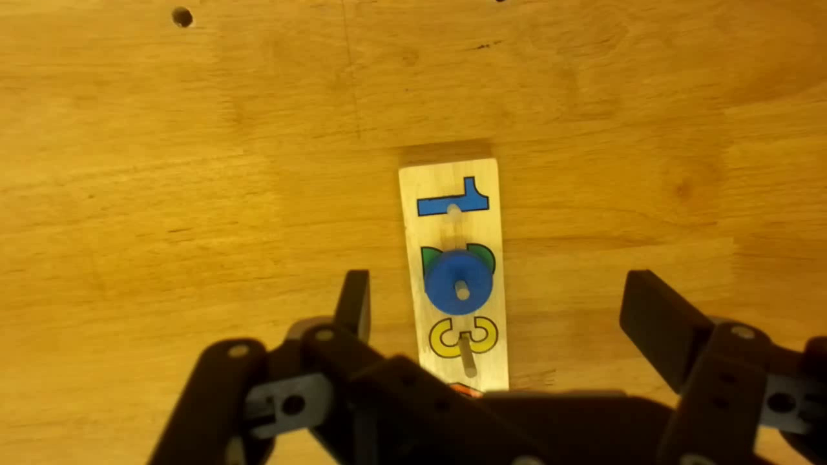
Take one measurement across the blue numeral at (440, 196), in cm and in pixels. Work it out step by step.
Real size: about 3.3 cm
Opposite edges: (418, 199), (479, 193)
Size in the image = sqrt((479 - 418)^2 + (199 - 193)^2) = 61 px
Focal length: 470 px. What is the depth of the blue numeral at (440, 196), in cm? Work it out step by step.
Distance = focal length * real size / size in the image = 470 * 3.3 / 61 = 25.4 cm
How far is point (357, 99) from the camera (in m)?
0.24
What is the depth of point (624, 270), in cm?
27.4
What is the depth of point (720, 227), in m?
0.27
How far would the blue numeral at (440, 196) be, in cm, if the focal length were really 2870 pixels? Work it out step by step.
Distance = focal length * real size / size in the image = 2870 * 3.3 / 61 = 155.3 cm
